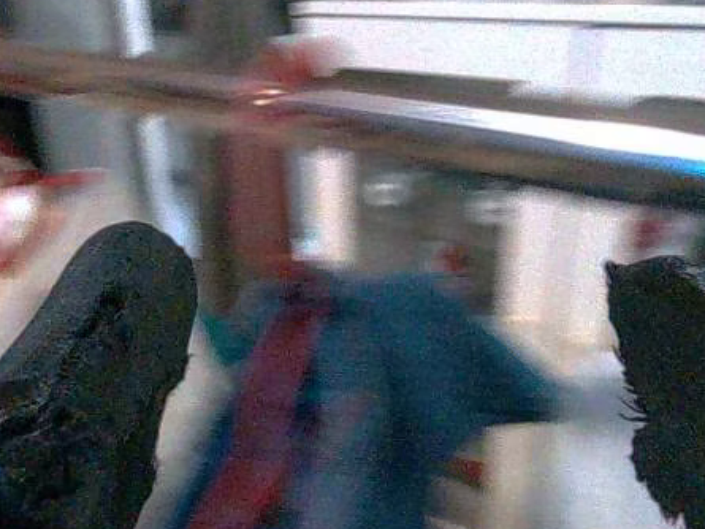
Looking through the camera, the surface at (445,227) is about 932 mm away.
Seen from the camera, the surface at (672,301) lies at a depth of 85 mm.
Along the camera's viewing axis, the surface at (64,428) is 64 mm out.
